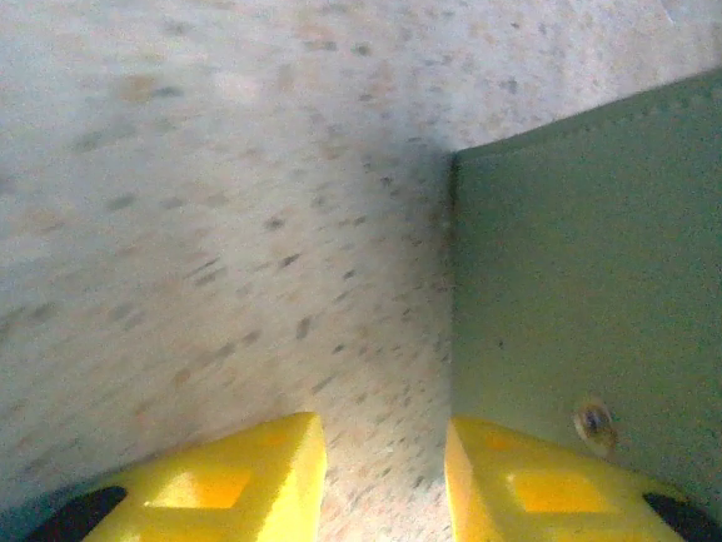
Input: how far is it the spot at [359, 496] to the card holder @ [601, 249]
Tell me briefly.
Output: approx 8.3 cm
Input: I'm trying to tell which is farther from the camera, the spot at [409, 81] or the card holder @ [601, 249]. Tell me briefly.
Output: The spot at [409, 81] sits farther back.
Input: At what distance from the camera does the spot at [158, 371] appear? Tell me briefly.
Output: That's 7.2 cm.
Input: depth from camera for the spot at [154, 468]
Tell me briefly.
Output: Close to 7.0 cm.
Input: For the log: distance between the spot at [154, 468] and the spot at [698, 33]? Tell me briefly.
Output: 46.6 cm or so.
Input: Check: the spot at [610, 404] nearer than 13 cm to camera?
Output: Yes.
